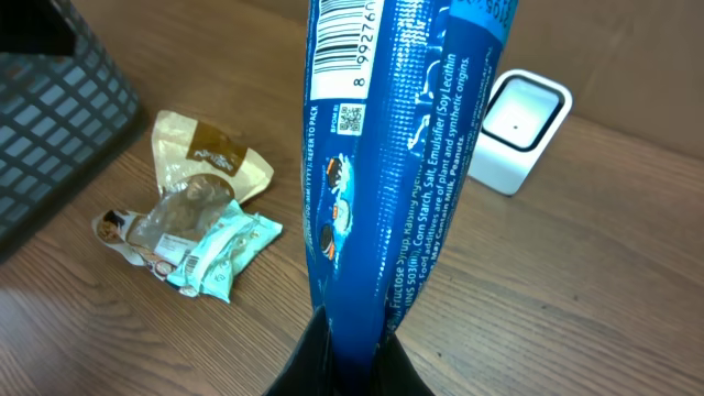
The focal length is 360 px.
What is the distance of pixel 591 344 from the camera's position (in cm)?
36.0

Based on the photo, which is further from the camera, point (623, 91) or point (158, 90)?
point (158, 90)

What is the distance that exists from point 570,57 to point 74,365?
2.341ft

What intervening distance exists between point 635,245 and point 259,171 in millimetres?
458

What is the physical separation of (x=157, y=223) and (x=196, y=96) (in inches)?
11.24

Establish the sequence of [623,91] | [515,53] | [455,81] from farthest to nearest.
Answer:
1. [515,53]
2. [623,91]
3. [455,81]

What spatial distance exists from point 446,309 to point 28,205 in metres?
0.563

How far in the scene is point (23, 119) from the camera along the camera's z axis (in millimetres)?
422

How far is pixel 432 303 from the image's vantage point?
0.401m

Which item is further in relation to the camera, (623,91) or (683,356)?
(623,91)

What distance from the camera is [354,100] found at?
6.9cm

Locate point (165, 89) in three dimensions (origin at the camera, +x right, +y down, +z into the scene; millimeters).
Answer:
(-326, -190, 632)

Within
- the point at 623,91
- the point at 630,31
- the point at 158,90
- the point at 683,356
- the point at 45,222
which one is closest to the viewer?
the point at 683,356

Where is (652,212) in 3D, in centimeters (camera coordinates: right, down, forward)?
(35.5, 2.0, 41.3)

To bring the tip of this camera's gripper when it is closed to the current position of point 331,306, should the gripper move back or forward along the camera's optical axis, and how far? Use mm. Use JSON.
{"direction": "back", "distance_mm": 19}

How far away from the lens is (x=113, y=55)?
27.62 inches

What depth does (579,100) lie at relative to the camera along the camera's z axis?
18.64 inches

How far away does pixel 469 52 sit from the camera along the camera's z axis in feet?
0.210

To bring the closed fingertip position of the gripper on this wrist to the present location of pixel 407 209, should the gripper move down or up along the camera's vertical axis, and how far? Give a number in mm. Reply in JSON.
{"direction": "up", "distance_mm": 32}

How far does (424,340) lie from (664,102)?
39.4cm

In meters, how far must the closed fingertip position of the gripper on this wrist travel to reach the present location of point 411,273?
0.032

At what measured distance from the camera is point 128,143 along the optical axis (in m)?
0.570

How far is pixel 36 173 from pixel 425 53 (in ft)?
1.924

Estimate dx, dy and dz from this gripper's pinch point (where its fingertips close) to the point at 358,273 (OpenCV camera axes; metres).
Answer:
(0.002, -0.019, -0.023)

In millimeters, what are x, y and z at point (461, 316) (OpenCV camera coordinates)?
(124, 132, 390)

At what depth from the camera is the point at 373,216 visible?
6.9 centimetres
